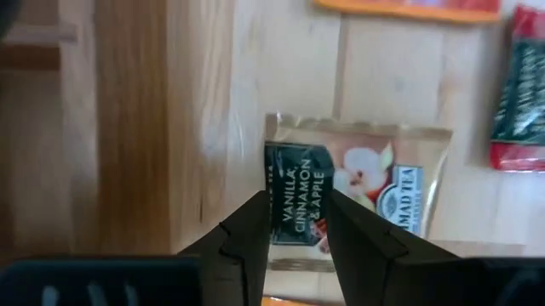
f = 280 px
Which one is closer to the lens, the point at (461, 23) or the point at (375, 270), in this image?

The point at (375, 270)

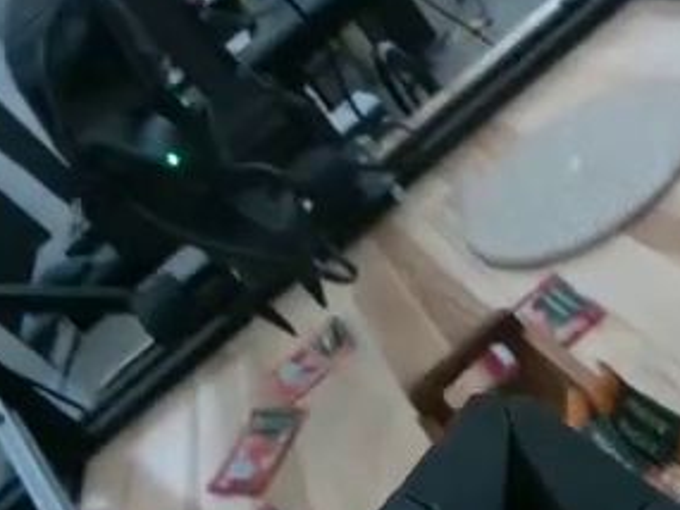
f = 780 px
Which one is closer to the lens, the point at (380, 480) or the point at (306, 415), in this image?

The point at (380, 480)

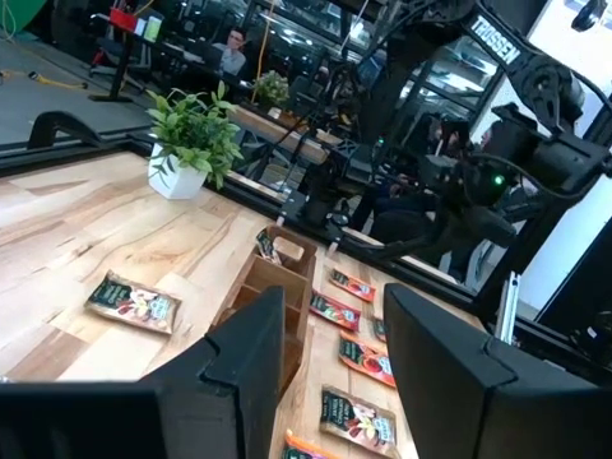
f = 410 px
Which one is closer to the lens, the point at (375, 439) or the point at (18, 123), in this image?

The point at (375, 439)

